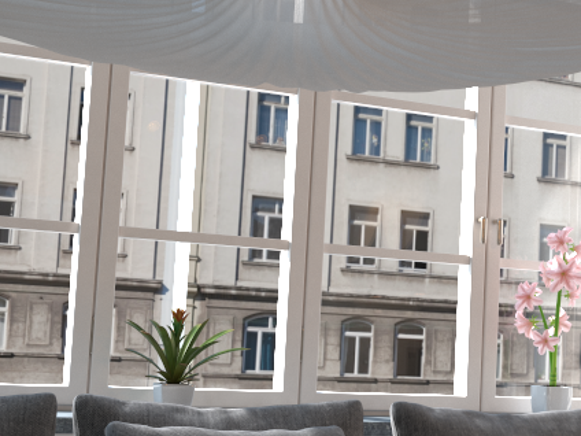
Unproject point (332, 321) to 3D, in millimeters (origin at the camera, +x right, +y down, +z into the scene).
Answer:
(1872, 4581, 53804)

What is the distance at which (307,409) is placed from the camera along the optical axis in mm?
3471

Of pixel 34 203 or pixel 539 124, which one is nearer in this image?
pixel 539 124

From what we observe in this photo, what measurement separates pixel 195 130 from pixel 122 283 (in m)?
29.5

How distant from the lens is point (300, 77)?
1900 mm

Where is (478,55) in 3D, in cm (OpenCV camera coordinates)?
(26, -23, 168)

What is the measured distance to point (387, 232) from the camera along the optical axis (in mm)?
54012

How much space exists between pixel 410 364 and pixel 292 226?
49.5 m

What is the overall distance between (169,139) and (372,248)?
54121mm

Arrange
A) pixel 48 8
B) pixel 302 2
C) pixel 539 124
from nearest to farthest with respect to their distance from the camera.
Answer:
pixel 48 8 → pixel 302 2 → pixel 539 124

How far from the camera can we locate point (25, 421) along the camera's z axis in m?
3.16

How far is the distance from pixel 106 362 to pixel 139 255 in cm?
5385

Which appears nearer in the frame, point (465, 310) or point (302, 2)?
point (302, 2)

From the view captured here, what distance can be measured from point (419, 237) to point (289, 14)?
5236 centimetres

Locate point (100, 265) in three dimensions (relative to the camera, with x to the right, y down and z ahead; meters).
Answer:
(-0.58, 0.15, 3.87)

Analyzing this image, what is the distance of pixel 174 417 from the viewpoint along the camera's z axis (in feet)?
10.9

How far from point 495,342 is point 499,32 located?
2883 mm

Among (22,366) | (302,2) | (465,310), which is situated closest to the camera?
(302,2)

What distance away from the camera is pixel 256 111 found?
55429 mm

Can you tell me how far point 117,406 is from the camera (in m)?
3.28

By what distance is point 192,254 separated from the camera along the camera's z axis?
5500 centimetres

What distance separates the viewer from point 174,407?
3.36 m

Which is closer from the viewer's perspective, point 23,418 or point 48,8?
point 48,8
